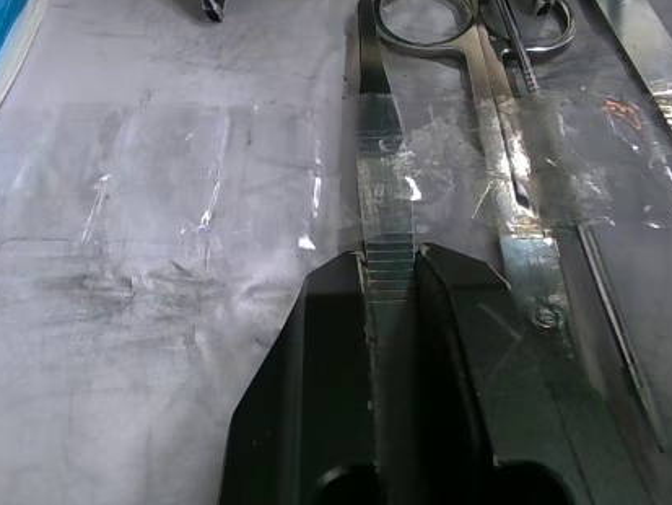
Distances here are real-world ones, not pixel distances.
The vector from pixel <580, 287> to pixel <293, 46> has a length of 0.074 m.
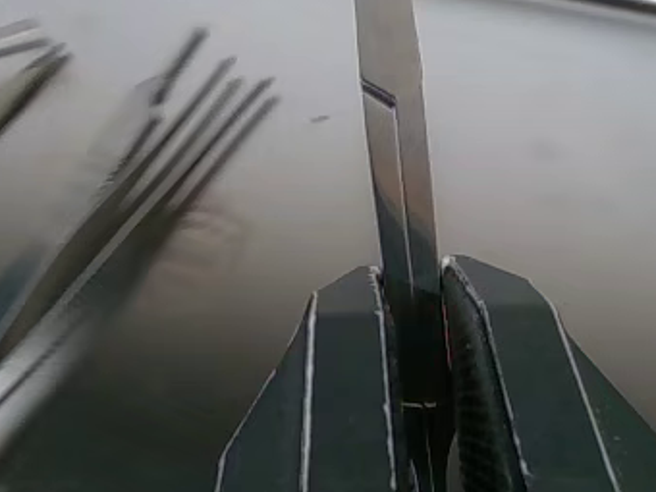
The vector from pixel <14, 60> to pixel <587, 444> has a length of 0.171 m.
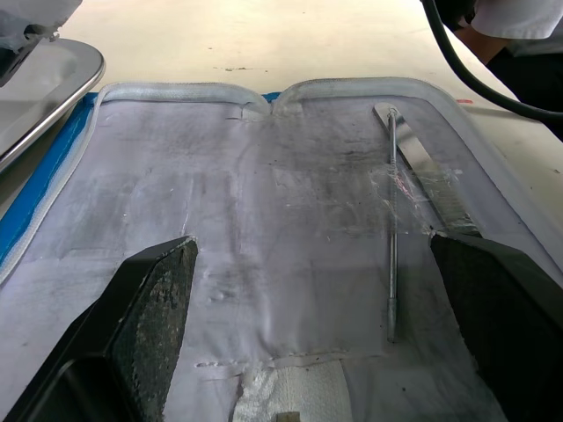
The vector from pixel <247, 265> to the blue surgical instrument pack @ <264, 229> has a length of 0.015 m.
